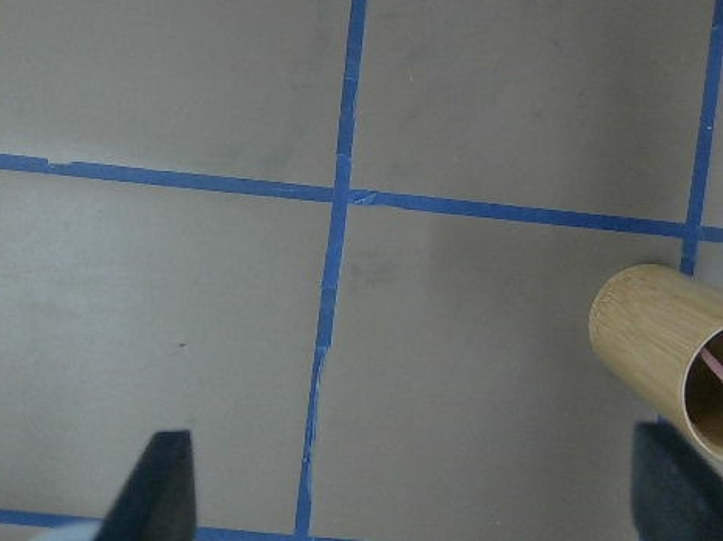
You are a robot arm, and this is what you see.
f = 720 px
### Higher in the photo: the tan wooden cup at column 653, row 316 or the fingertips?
the tan wooden cup at column 653, row 316

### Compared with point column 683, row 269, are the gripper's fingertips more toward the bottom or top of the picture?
bottom

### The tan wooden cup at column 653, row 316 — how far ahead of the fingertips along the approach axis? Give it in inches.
9.8 inches

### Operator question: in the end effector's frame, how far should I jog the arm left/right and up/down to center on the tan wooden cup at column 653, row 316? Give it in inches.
right: 6.2 inches / down: 1.9 inches

